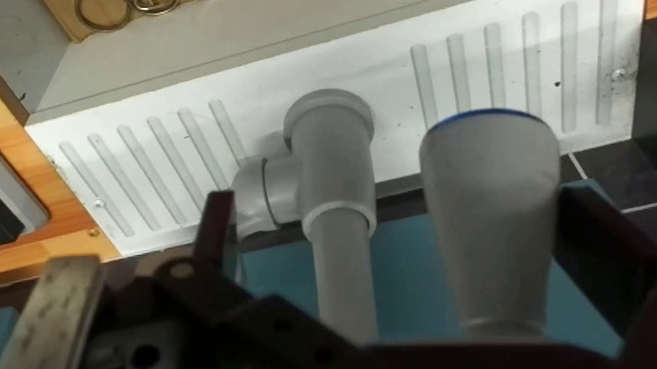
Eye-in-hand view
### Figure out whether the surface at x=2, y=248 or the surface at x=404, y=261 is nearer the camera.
surface at x=404, y=261

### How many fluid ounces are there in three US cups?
There are 24 US fluid ounces in three US cups.

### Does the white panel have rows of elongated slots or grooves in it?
Yes, the white panel has rows of elongated slots or grooves on it.

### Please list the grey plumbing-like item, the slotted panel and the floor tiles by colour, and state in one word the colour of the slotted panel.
White

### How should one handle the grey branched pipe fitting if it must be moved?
One should grip it firmly around its straight section and move it gently, so that its joints are not strained.

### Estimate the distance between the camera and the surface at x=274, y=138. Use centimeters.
32.6

